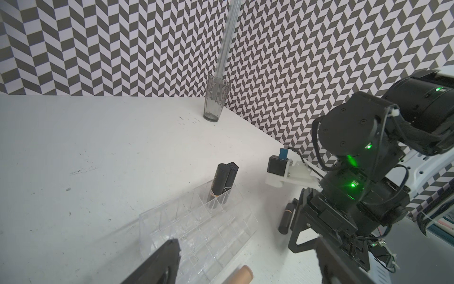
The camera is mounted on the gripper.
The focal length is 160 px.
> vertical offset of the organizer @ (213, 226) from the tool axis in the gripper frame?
down by 0.149 meters
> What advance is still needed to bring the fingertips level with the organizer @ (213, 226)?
0.132 meters
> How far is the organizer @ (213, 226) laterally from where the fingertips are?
left by 0.046 meters
